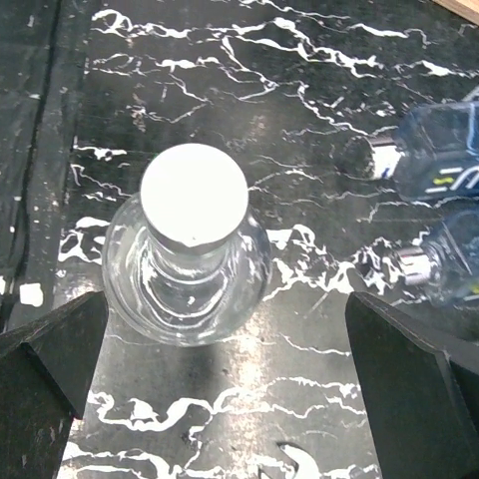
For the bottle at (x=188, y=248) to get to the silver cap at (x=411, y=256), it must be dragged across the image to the right.
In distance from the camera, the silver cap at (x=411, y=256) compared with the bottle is farther.
